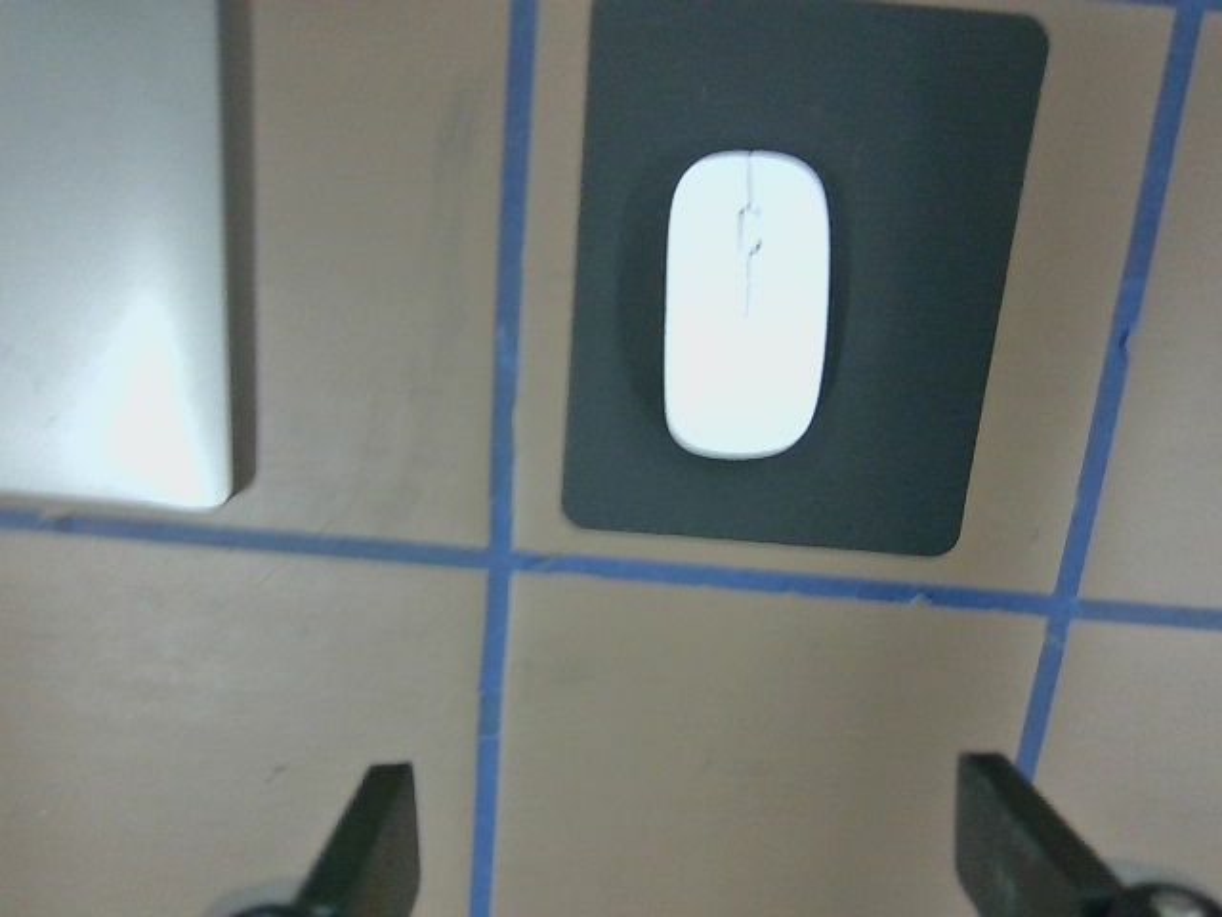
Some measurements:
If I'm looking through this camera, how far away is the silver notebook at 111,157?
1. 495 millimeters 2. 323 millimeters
2.

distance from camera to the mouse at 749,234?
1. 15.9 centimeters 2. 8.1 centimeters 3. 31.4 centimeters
3.

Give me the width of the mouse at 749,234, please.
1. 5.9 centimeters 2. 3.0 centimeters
1.

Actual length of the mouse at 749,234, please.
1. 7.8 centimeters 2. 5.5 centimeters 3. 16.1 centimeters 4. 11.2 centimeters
4.

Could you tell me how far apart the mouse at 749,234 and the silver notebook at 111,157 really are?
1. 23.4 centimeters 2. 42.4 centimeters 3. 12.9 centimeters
1.

